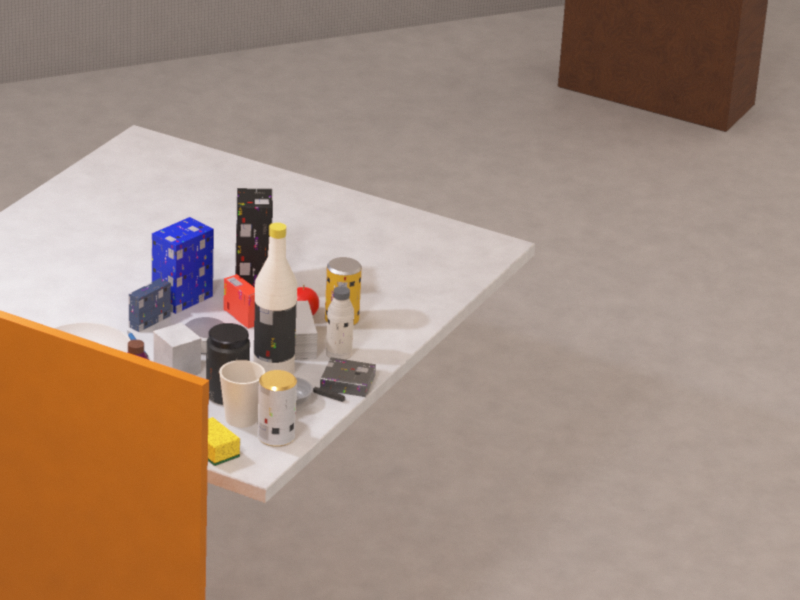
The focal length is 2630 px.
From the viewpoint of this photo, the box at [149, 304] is 4.9 m away.
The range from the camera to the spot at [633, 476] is 6.0 m.
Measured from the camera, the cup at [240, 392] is 4.6 m away.
